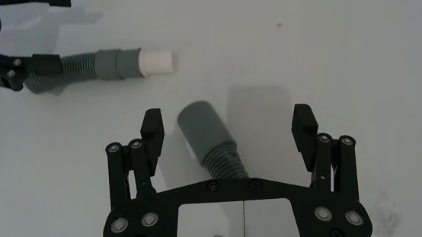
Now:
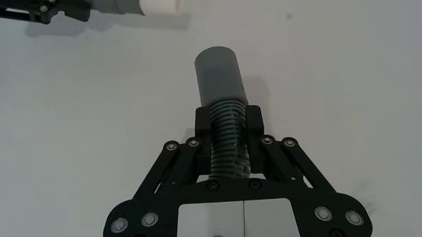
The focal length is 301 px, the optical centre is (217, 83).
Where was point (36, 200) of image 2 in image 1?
out of view
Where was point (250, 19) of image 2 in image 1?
[229, 56]
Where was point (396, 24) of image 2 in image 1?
[372, 45]
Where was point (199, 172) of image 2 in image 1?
hidden
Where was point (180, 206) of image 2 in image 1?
on the gripper
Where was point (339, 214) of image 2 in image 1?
on the gripper
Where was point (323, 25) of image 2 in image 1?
[301, 55]
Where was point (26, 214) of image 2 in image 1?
out of view
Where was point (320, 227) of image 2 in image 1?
on the gripper
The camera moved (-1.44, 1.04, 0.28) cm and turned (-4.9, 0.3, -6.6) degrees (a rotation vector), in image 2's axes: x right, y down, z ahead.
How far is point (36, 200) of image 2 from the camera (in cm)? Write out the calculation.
Same point in image 1: out of view, so can't triangulate
Depth ≈ 19.2 cm
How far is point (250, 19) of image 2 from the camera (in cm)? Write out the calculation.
Same point in image 1: (229, 56)
Lens distortion: small
With the camera's turn undone = (229, 56) rotated by (4.9, -0.3, 6.6) degrees = (232, 31)
Disparity in x = 232 - 250 = -18 px
Pixels from centre = 232 - 217 = 15 px
Depth = (focal length · move right - pixels from centre · move ahead) / disparity = (301 · (-1.44) - 15 · 0.28) / (-18) = (-433.44 - 4.2) / (-18) = -437.64 / (-18) = 24.3 cm
